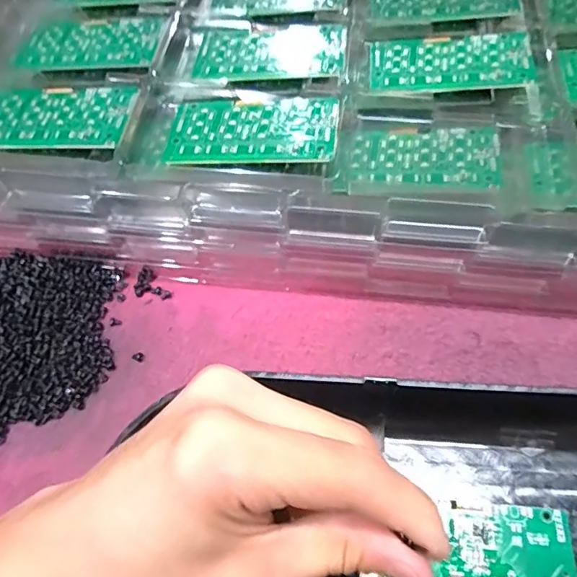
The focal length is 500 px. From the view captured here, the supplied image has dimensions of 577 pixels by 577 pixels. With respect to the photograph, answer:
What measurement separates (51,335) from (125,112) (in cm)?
13.5

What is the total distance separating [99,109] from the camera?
0.943 ft

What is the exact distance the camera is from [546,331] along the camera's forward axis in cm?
28.6

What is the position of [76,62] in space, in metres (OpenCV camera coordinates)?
(-0.136, -0.145, 0.318)

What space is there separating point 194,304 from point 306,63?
16.3 centimetres

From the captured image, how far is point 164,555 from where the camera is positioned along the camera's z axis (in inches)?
5.40

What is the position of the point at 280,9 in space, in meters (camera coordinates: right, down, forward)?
(-0.006, -0.190, 0.339)

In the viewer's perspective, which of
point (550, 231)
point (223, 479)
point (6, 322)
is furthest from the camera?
point (6, 322)

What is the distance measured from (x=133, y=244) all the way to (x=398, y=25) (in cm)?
22.0

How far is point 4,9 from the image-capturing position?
1.126 feet

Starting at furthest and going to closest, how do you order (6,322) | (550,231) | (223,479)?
(6,322)
(550,231)
(223,479)

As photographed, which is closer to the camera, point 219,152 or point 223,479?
point 223,479

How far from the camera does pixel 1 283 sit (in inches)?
11.53

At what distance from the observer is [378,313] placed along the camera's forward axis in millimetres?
294

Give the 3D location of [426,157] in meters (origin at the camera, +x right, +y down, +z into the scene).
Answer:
(0.079, -0.074, 0.282)

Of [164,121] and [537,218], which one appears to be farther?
[164,121]

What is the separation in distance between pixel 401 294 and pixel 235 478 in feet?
0.65

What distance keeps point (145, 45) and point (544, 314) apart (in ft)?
0.97

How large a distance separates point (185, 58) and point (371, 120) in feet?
0.41

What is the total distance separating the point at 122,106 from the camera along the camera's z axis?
0.29 m

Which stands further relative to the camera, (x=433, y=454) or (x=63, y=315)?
(x=63, y=315)

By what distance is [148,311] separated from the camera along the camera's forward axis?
0.30 m

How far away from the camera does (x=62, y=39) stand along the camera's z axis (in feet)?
1.07
